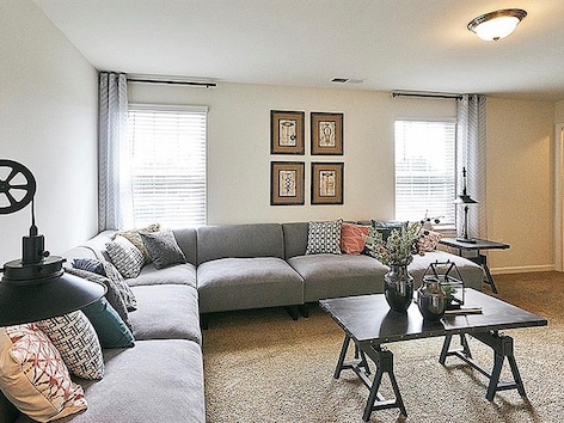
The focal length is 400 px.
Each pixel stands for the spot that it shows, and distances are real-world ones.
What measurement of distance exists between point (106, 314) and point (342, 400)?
1.42 meters

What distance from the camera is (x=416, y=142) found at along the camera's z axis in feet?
17.2

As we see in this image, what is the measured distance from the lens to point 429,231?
487cm

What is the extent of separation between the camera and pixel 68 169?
3.11 metres

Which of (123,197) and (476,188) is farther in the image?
(476,188)

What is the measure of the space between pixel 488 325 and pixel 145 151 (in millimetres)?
3586

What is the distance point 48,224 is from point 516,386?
3.13m

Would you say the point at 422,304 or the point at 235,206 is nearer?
the point at 422,304

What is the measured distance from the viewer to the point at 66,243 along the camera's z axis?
9.92 feet

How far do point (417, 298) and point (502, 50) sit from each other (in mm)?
2497

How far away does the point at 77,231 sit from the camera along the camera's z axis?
330 cm

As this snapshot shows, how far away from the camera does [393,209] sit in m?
5.16

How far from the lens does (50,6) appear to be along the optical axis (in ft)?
8.26

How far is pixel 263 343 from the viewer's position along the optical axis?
3.19 metres

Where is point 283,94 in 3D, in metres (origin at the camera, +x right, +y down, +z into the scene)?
(0.02, -1.37, 4.70)

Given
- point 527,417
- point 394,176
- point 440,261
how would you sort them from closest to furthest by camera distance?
point 527,417, point 440,261, point 394,176

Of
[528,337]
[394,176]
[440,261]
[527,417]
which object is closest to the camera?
[527,417]

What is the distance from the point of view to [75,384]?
150 centimetres

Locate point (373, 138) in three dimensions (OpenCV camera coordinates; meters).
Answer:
(1.13, -0.91, 5.04)

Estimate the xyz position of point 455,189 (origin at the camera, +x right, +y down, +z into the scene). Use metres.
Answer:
(2.28, -0.29, 5.38)

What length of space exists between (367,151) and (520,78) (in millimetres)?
1761

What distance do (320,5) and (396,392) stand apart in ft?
7.78
